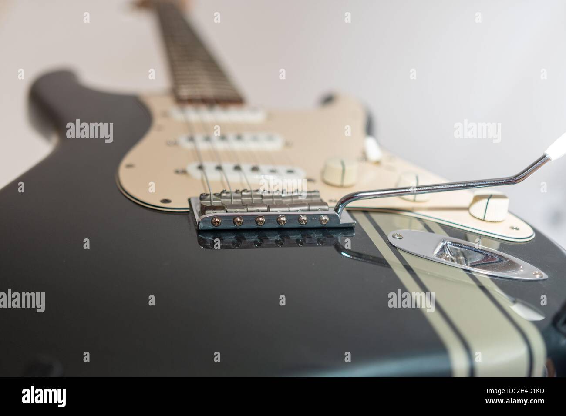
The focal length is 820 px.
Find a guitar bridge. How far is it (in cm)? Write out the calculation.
Pixel: (265, 211)
Edge pixels: (191, 208), (351, 216)
Span in the image = sqrt((351 - 191)**2 + (216 - 208)**2) = 160 px
True span ~ 8.1 cm
Depth = focal length * true span / span in the image = 820 * 8.1 / 160 = 41.5 cm
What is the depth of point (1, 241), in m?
0.384
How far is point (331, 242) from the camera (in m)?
0.404
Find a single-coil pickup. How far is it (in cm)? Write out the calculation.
Pixel: (251, 174)
Edge pixels: (186, 167), (304, 180)
Span in the image = sqrt((304 - 186)**2 + (180 - 167)**2) = 119 px
True span ~ 6.7 cm
Depth = focal length * true span / span in the image = 820 * 6.7 / 119 = 46.2 cm
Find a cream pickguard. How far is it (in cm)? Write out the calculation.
Pixel: (292, 149)
Edge pixels: (134, 146), (530, 228)
Span in the image = sqrt((530 - 134)**2 + (228 - 146)**2) = 404 px
True span ~ 24.6 cm
Depth = focal length * true span / span in the image = 820 * 24.6 / 404 = 49.9 cm
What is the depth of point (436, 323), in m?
0.349
